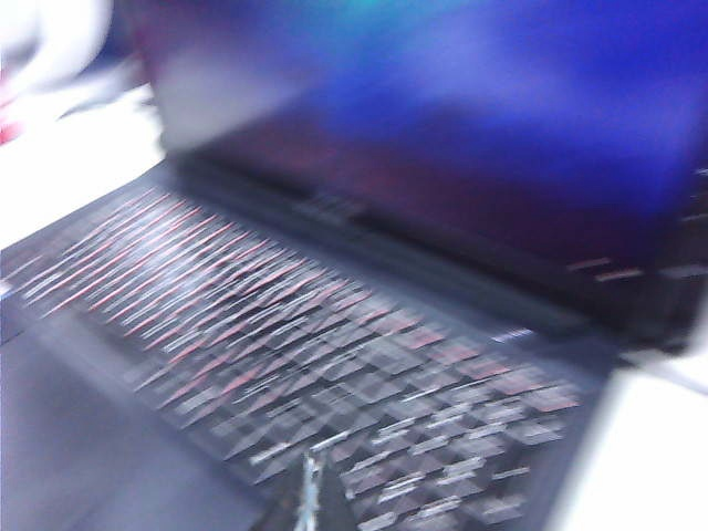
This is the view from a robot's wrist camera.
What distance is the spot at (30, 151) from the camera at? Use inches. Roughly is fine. Approx. 19 inches.
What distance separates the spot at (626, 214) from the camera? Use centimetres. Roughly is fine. Approx. 20 centimetres.
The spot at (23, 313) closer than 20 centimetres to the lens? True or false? False.
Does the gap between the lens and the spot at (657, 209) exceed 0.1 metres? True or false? True.
